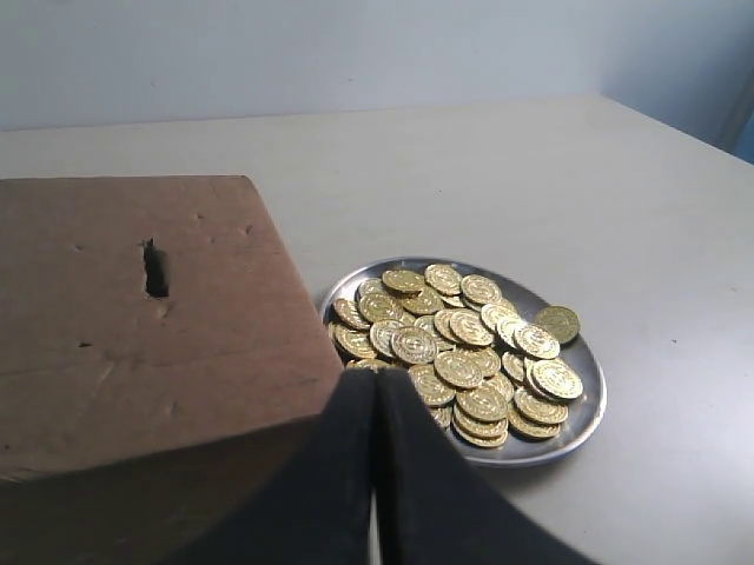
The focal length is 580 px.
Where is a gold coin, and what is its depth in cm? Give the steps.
Location: (559, 320)
Edge pixels: (543, 309), (576, 334)
Apparent size = sqrt((576 - 543)^2 + (334 - 309)^2) = 41 px
Actual size: about 3.2 cm
Depth = focal length * actual size / apparent size = 580 * 3.2 / 41 = 45.3 cm
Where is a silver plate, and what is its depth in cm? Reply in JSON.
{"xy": [584, 412], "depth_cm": 38.3}
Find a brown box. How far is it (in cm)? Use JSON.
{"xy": [150, 411], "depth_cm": 20.2}
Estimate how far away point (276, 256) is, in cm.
29.2
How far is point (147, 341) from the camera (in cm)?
22.8
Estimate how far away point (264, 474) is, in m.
0.215
